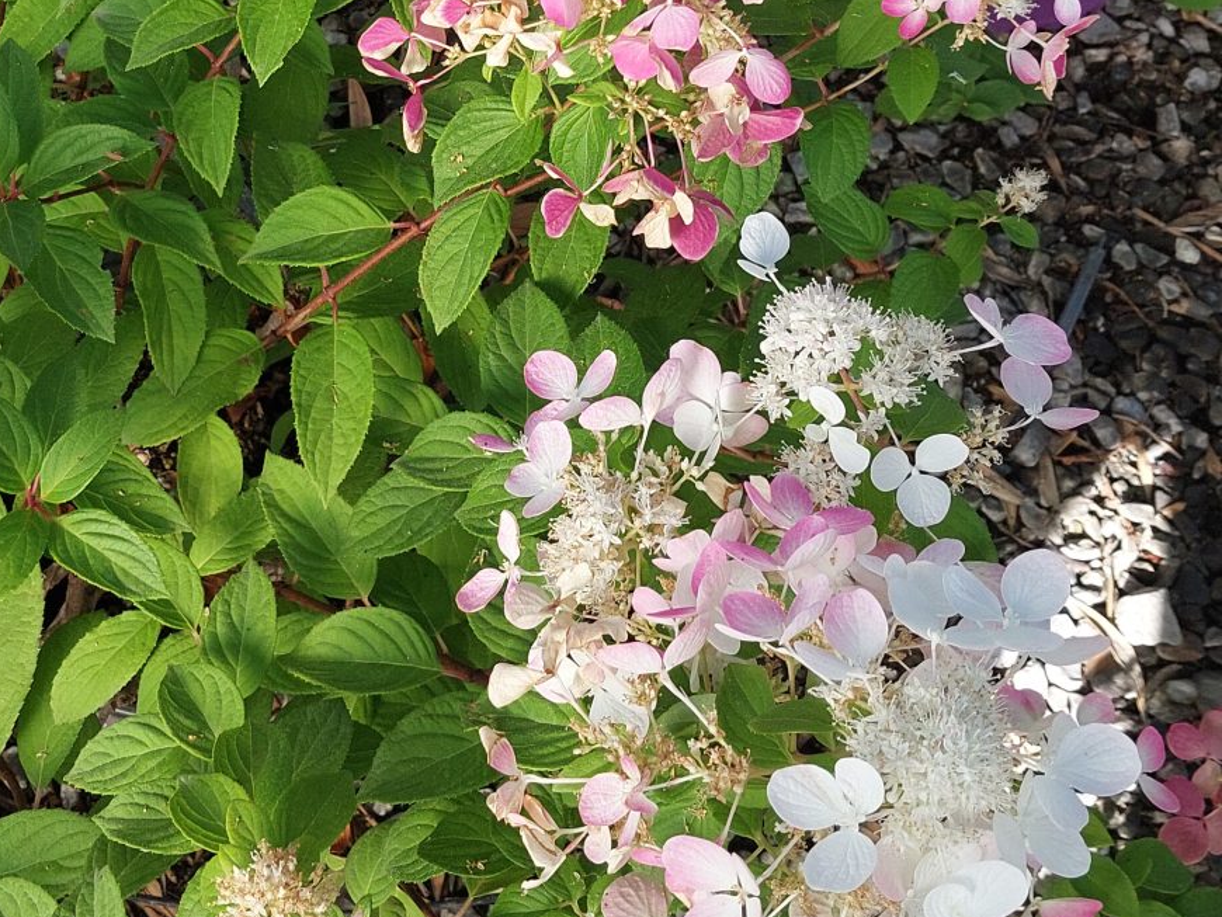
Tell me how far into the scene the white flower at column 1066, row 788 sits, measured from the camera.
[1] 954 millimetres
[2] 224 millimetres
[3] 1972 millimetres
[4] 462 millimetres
4
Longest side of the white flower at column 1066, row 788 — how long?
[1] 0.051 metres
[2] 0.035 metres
2
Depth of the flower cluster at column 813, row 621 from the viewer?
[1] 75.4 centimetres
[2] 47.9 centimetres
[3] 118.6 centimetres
2
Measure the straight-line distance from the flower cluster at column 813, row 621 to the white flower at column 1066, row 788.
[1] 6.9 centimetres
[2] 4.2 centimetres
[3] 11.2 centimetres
1
